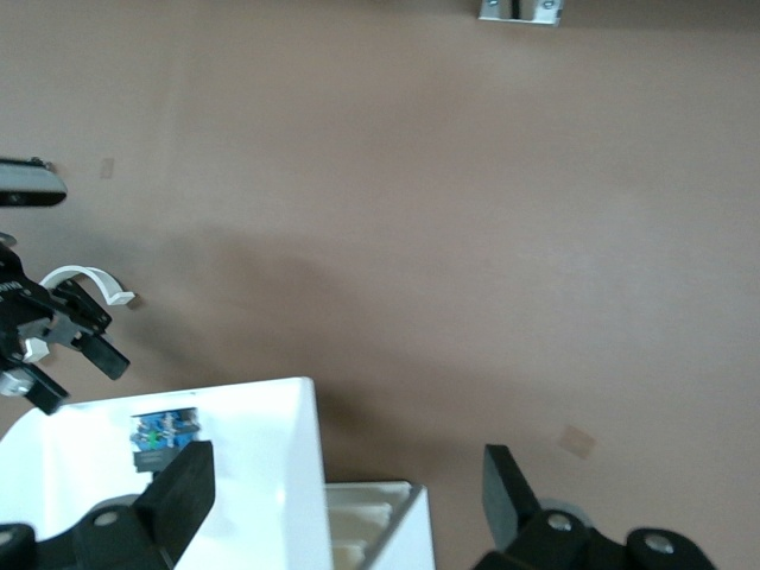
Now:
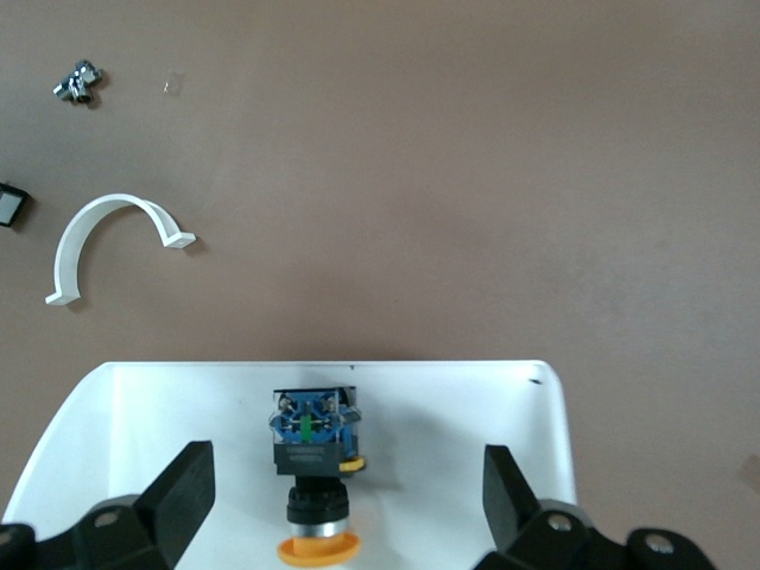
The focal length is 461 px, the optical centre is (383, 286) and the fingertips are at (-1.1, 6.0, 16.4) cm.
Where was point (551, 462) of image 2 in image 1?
[302, 446]
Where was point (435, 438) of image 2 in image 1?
[247, 438]
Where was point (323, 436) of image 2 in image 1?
[163, 443]
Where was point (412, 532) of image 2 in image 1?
[238, 505]
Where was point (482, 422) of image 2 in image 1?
[279, 422]
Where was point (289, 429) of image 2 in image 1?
[142, 441]
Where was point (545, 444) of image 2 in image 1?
[300, 433]
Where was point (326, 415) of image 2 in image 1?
[164, 429]
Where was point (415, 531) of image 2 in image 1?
[239, 504]
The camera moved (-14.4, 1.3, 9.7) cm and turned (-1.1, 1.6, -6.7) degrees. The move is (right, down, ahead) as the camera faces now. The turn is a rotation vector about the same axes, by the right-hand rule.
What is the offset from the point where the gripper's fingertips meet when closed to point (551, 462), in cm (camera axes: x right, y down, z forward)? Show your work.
Match in image 1: (302, 446)
Lens distortion: small
Corrected for the turn = (302, 446) rotated by (1.1, -1.6, 6.7) degrees = (272, 426)
Disparity in x = 272 − 551 = -279 px
Pixels from centre = 272 − 383 = -111 px
Depth = (focal length × move right − pixels from centre × move ahead) / disparity = (461 × (-14.4) − (-111) × 9.7) / (-279) = (-6638.4 − (-1076.7)) / (-279) = -5561.7 / (-279) = 19.9 cm
Right of the camera = (x − centre x) × depth / focal length = (551 − 383) × 19.9 / 461 = 7.3 cm
Down from the camera = (y − centre y) × depth / focal length = (462 − 286) × 19.9 / 461 = 7.6 cm
Offset = (right, down, depth) − fingertips = (7.3, 7.6, 19.9) − (-1.1, 6.0, 16.4) = (8.4, 1.6, 3.5) cm
Between the fingers? no
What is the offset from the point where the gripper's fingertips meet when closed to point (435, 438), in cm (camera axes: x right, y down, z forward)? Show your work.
Match in image 1: (247, 438)
Lens distortion: small
Corrected for the turn = (247, 438) rotated by (1.1, -1.6, 6.7) degrees = (217, 412)
Disparity in x = 217 − 435 = -218 px
Pixels from centre = 217 − 383 = -166 px
Depth = (focal length × move right − pixels from centre × move ahead) / disparity = (461 × (-14.4) − (-166) × 9.7) / (-218) = (-6638.4 − (-1610.2)) / (-218) = -5028.2 / (-218) = 23.1 cm
Right of the camera = (x − centre x) × depth / focal length = (435 − 383) × 23.1 / 461 = 2.6 cm
Down from the camera = (y − centre y) × depth / focal length = (438 − 286) × 23.1 / 461 = 7.6 cm
Offset = (right, down, depth) − fingertips = (2.6, 7.6, 23.1) − (-1.1, 6.0, 16.4) = (3.7, 1.6, 6.7) cm
Between the fingers? no
